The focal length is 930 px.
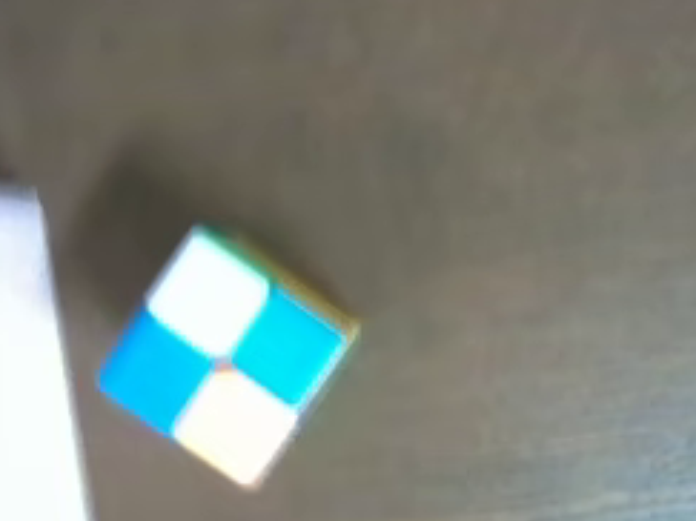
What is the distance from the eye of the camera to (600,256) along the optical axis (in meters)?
0.296

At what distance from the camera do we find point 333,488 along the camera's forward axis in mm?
305

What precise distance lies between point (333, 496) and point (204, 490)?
4.2cm

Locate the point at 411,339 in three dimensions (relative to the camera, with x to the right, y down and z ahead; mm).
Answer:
(21, 26, 302)

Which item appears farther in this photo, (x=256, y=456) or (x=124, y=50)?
(x=124, y=50)

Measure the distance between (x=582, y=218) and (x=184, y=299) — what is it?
0.128 m

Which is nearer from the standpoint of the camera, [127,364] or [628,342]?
[127,364]

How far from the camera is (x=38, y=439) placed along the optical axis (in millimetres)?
284

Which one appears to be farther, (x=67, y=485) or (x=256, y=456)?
(x=67, y=485)

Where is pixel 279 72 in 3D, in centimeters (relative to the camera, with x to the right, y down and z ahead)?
(-2.1, -6.0, 30.5)

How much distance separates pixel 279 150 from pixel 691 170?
134 mm

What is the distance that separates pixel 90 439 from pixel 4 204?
0.081 metres

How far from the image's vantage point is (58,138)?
0.312 metres

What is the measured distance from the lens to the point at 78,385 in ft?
1.023

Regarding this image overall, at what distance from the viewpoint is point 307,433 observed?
306mm

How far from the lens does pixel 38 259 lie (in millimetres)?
305

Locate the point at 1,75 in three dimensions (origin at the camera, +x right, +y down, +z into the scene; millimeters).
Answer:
(-109, -58, 313)

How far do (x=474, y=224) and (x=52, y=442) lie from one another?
0.147 m

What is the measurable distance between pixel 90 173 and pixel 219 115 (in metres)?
0.045

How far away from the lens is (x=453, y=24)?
300 millimetres

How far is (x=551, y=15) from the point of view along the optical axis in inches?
11.69
